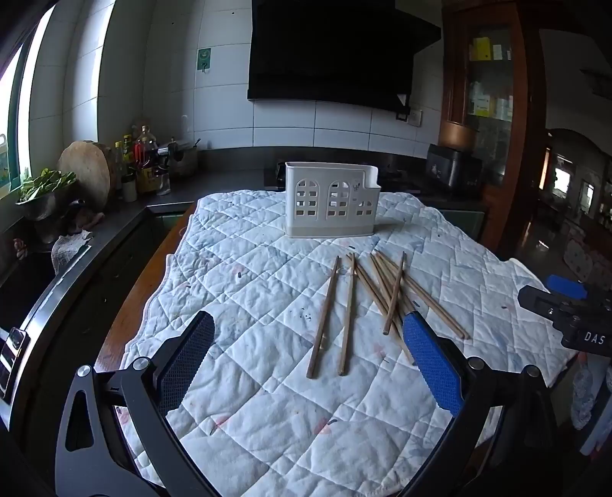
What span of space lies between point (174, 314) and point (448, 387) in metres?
0.311

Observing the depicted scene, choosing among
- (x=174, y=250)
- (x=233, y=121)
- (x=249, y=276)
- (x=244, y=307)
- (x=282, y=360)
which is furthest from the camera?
(x=233, y=121)

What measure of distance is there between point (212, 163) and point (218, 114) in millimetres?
267

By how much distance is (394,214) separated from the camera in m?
0.627

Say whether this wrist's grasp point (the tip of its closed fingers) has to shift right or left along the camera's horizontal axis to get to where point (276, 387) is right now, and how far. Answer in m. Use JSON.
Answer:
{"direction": "left", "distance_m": 0.032}

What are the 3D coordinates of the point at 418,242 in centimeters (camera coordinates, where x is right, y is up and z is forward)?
(24.4, 1.1, 48.7)

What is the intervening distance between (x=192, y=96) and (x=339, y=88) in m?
0.772

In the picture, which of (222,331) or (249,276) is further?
(249,276)

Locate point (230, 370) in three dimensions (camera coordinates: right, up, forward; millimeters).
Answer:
(-82, -128, 212)

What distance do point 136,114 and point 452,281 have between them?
4.807 ft

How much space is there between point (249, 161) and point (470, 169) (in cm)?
114.1

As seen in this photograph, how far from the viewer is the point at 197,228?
1.630ft

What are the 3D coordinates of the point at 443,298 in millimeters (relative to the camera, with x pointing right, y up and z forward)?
(215, -81, 326)

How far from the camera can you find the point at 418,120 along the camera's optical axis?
1.204m

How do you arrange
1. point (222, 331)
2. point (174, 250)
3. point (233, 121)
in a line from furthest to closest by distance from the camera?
point (233, 121)
point (174, 250)
point (222, 331)

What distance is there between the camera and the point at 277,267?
380mm

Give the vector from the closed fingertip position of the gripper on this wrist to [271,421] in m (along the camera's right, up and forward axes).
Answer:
(-0.033, -0.121, 0.036)

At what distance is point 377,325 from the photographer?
0.276 meters

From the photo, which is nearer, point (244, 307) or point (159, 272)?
point (244, 307)

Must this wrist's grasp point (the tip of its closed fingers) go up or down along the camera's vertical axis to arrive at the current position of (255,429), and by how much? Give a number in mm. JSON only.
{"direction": "down", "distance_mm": 126}

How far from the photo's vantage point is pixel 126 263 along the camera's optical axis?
0.549m

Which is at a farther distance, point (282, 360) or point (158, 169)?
point (158, 169)

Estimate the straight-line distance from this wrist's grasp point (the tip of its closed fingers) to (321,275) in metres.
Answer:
0.237

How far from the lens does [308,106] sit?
109.2 centimetres

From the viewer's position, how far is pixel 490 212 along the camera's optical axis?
0.967 metres

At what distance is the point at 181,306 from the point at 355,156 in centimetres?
121.9

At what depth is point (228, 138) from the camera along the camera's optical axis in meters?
1.103
